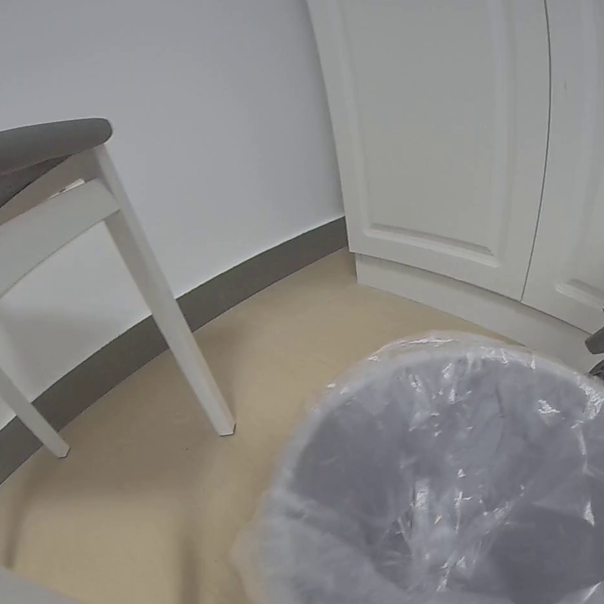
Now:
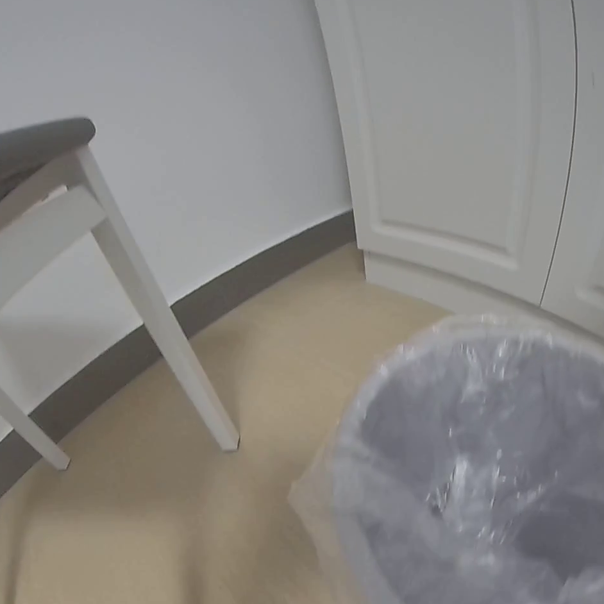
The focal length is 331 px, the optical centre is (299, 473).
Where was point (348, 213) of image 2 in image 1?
[341, 220]
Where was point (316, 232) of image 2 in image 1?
[310, 237]
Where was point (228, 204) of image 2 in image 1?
[228, 208]
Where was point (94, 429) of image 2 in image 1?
[95, 419]
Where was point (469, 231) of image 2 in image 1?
[453, 232]
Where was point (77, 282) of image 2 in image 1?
[84, 277]
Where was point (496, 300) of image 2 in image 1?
[480, 298]
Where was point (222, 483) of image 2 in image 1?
[218, 465]
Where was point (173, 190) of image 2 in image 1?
[176, 193]
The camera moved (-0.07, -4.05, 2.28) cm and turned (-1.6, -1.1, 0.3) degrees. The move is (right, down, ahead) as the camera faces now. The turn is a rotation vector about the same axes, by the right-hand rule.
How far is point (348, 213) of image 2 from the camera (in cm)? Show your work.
In image 1: (341, 220)
Lens distortion: too large to triangulate
Depth ≈ 78.4 cm
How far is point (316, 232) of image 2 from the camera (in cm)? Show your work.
In image 1: (310, 237)
Lens distortion: too large to triangulate
Depth ≈ 76.0 cm
